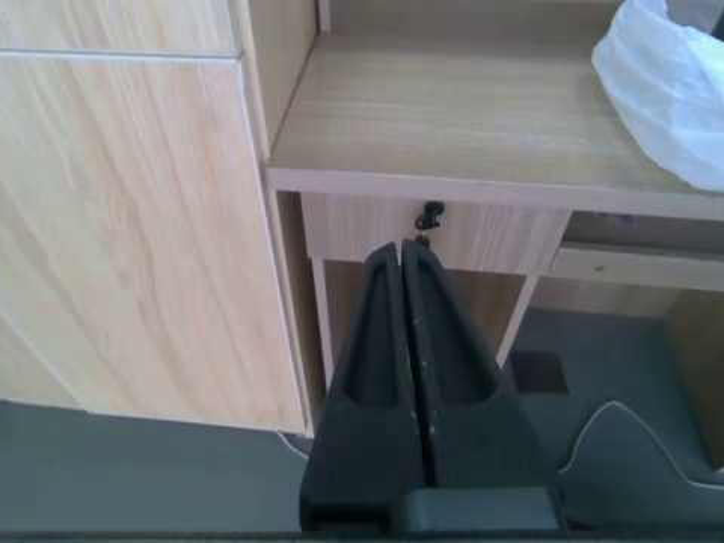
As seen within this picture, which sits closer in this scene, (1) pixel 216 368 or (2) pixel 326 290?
(2) pixel 326 290

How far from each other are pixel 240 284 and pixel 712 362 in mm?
973

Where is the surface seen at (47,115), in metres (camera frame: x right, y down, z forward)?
(-0.302, -0.149, 0.474)

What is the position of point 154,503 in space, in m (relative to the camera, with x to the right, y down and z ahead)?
(-0.399, 0.446, 0.941)

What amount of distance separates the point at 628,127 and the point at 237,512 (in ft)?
2.919

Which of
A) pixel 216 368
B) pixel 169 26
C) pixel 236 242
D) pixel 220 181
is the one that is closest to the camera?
pixel 169 26

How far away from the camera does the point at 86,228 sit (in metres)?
0.583

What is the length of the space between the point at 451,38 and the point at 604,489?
87.4 cm

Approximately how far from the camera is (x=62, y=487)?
3.142 feet

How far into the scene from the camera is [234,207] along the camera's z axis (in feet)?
1.777

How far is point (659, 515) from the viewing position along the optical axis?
3.166 feet

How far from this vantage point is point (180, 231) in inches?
22.65

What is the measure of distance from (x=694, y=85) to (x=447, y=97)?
245mm

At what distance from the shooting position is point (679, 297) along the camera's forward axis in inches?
45.55

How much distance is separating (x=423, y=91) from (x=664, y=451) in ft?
2.979

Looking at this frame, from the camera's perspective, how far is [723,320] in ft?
3.335

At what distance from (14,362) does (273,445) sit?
49.1 cm

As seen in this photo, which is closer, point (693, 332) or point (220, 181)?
point (220, 181)

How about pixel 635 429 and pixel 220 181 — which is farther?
pixel 635 429

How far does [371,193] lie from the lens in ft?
1.682

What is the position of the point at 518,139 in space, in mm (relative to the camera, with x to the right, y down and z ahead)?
(165, -139, 541)

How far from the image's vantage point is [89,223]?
0.576 meters

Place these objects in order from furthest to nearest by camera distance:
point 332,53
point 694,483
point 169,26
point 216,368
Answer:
point 694,483 → point 216,368 → point 332,53 → point 169,26
